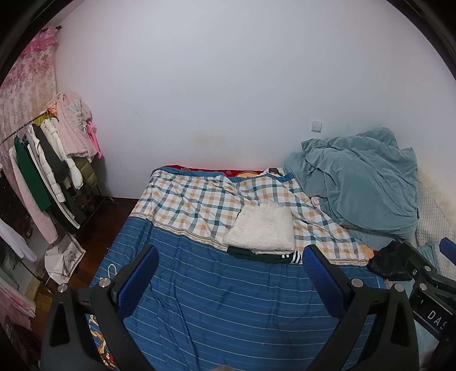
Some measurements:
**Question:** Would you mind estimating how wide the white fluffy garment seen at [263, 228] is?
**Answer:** 267mm

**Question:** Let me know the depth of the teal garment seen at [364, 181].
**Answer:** 697mm

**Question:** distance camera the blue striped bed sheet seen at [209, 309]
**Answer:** 537mm

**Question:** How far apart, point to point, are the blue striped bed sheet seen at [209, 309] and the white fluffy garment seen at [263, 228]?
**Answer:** 390mm

